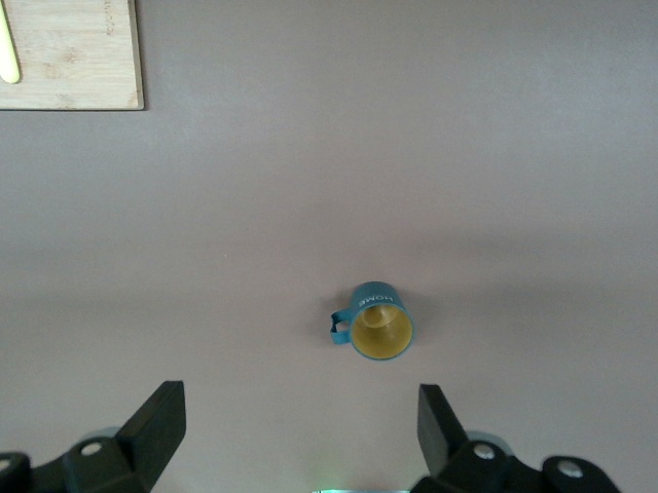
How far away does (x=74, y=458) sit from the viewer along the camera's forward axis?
0.333ft

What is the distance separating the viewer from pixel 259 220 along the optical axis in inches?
22.45

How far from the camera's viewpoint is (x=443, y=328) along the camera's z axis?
23.86 inches

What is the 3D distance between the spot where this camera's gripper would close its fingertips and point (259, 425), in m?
0.550

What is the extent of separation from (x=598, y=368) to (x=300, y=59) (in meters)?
0.641

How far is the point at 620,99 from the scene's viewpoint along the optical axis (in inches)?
20.63

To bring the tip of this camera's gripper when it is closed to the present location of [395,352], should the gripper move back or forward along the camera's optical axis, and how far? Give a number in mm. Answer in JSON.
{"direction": "forward", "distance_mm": 355}

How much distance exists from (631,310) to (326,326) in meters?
0.462

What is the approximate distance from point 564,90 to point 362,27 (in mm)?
281

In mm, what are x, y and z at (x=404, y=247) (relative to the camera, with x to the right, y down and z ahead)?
(106, -2, 577)

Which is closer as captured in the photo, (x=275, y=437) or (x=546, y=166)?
(x=546, y=166)

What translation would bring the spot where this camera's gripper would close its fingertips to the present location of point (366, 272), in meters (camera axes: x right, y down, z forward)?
(0.062, -0.023, 0.423)

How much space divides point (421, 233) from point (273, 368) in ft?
1.011

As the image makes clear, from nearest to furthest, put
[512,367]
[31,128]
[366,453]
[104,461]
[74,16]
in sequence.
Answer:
[104,461] < [74,16] < [31,128] < [512,367] < [366,453]

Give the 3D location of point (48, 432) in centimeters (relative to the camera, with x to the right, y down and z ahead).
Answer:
(-47.3, 31.0, 65.9)

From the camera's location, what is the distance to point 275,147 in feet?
1.790

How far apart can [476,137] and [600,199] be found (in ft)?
0.661

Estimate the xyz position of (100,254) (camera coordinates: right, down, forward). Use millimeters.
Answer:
(-343, 9, 585)

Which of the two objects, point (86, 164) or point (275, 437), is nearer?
point (86, 164)

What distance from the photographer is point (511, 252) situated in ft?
1.889

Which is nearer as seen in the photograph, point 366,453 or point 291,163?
point 291,163

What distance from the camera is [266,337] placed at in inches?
24.15

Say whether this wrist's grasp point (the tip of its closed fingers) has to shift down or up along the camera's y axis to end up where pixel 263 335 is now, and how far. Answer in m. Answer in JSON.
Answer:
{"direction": "down", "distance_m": 0.075}

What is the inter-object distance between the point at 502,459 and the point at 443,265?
19.56 inches

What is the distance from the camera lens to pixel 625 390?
62.6cm

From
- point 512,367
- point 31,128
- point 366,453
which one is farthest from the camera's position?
point 366,453

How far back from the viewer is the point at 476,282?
0.588 m
